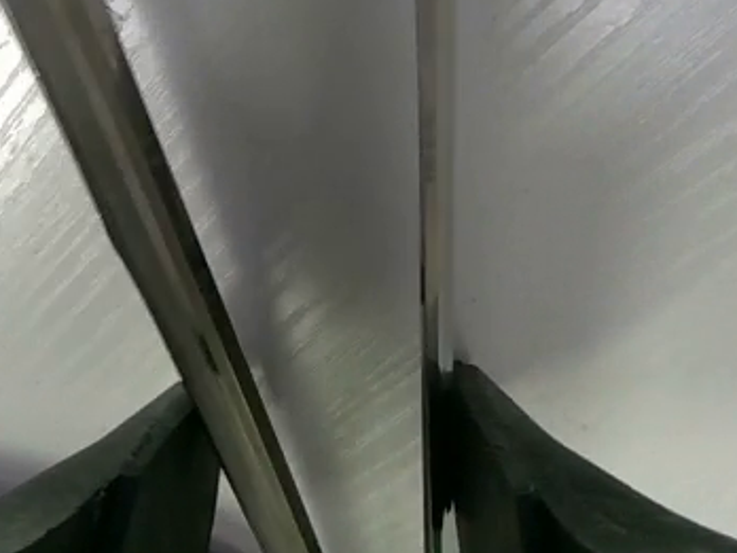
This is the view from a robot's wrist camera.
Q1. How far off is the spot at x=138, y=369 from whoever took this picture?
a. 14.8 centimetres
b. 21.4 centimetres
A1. a.

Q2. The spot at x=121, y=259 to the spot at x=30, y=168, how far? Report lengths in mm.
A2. 20 millimetres

